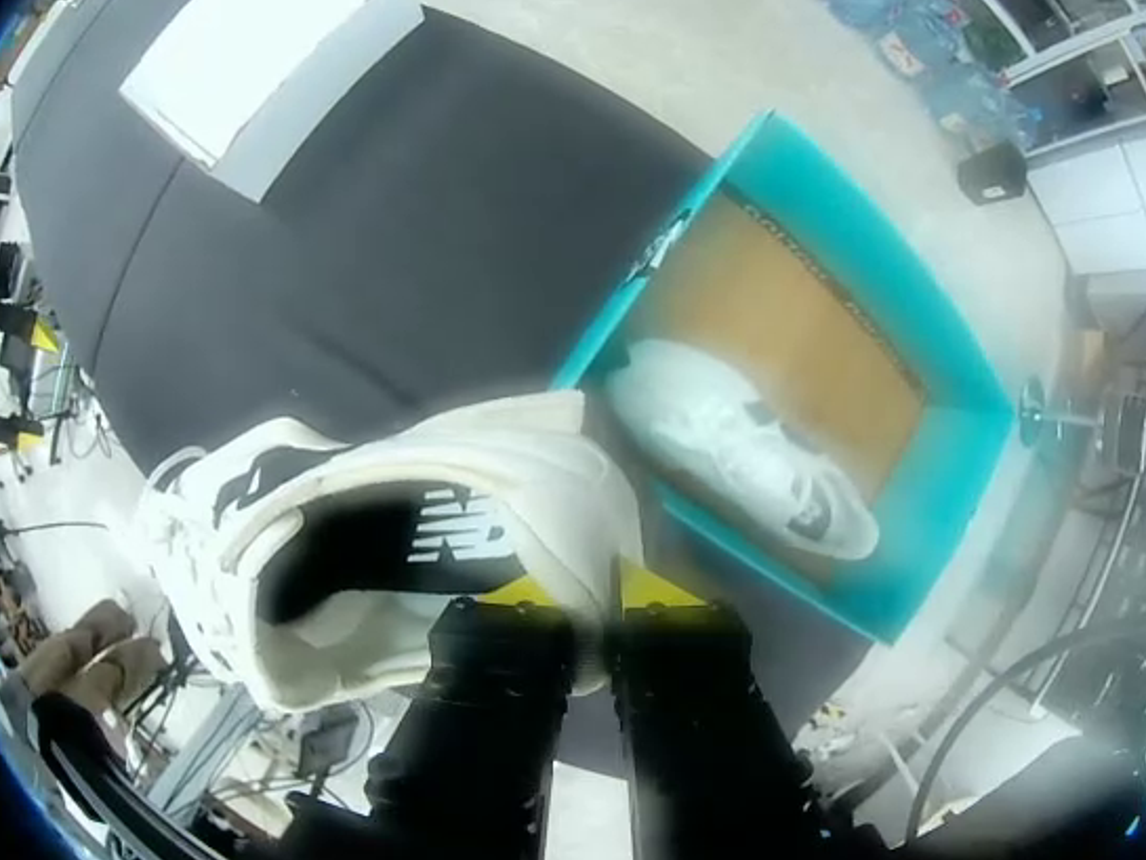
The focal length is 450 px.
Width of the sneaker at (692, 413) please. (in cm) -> 8.3 cm.
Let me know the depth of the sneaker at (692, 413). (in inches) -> 14.5 in.
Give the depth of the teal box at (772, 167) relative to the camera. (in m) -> 0.319 m.
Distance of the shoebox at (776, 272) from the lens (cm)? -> 41.7 cm.
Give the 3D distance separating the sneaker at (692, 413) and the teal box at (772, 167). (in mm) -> 225 mm.
